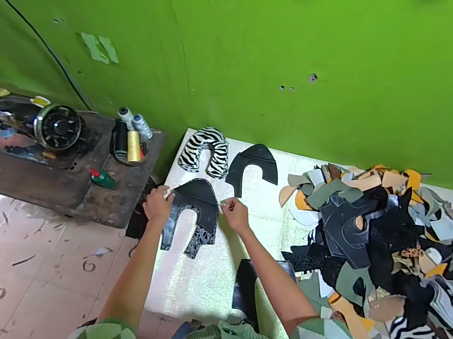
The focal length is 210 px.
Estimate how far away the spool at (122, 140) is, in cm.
72.7
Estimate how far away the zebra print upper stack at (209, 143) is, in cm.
75.0
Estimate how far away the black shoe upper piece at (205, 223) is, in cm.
66.0
